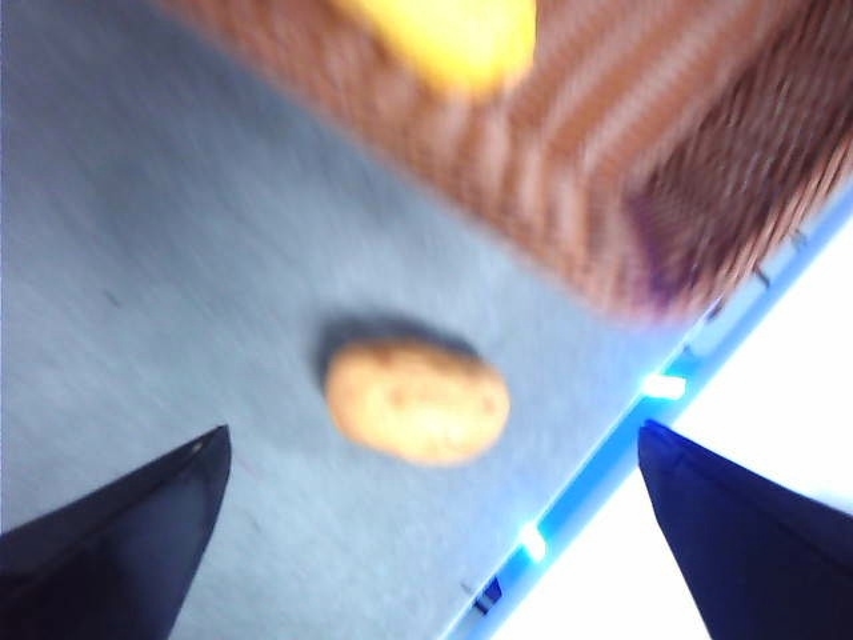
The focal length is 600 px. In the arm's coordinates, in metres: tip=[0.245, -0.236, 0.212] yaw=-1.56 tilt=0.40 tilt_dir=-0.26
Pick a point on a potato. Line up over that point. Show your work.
Potato: pixel (416, 402)
Where the gripper would land: (400, 386)
Offset right in the picture ≈ 0.008 m
Offset up in the picture ≈ -0.007 m
Picture right, in the arm's axes = (cos(yaw), sin(yaw)) = (cos(-1.56), sin(-1.56)) = (0.011, -1.000)
Picture up, in the arm's axes = (-sin(yaw), cos(yaw)) = (1.000, 0.011)
Move = offset right · picture right + offset up · picture up = 0.008 · (0.011, -1.000) + (-0.007) · (1.000, 0.011) = (-0.007, -0.008) m
New position = tip + move = (0.245, -0.236) + (-0.007, -0.008) = (0.238, -0.244) m
Distance to move = √((-0.007)² + (-0.008)²) = 0.011 m
Already lined up (within 0.02 m)? 0.011 < 0.02, so yes
